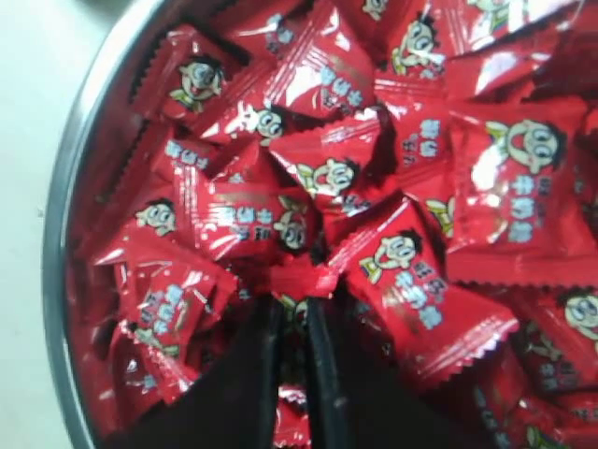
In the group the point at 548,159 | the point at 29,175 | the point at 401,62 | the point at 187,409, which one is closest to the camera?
the point at 187,409

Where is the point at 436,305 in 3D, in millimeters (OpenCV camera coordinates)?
(33, 24, 109)

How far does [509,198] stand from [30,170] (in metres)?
0.171

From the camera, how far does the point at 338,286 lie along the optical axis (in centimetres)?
12.0

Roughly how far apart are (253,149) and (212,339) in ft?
0.172

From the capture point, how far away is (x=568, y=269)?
10.0cm

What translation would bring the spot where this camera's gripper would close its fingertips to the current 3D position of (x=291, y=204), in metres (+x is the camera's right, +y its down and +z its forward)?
(-0.001, -0.032, 0.002)

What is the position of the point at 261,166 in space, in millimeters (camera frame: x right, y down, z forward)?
(-10, -11, 129)

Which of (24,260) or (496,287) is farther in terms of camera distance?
(24,260)

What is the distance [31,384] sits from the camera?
19.2 centimetres

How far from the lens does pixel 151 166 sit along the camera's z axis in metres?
0.139

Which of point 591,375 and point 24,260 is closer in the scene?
point 591,375

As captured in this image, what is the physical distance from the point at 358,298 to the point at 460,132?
4.8cm

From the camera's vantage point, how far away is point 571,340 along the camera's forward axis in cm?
10.8

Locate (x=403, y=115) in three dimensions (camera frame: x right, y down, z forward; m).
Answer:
(0.027, -0.023, 0.117)

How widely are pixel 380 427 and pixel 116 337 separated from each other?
0.333 feet

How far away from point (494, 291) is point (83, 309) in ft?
0.380

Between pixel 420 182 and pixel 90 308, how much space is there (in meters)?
0.104

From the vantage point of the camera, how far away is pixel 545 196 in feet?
0.321

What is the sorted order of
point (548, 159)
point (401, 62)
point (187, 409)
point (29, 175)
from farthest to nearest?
point (29, 175)
point (401, 62)
point (548, 159)
point (187, 409)

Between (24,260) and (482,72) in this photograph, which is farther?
(24,260)

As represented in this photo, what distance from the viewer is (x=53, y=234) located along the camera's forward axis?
133 millimetres

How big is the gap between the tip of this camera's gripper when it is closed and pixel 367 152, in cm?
4.9

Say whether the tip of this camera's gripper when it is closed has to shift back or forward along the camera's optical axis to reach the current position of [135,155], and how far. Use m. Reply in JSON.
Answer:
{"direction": "forward", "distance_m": 0.019}

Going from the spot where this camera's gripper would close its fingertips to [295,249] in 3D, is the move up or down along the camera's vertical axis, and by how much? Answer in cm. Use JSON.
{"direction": "up", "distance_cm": 2.0}

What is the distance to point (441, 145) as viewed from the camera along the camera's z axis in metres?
0.116

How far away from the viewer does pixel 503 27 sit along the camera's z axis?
0.098 metres
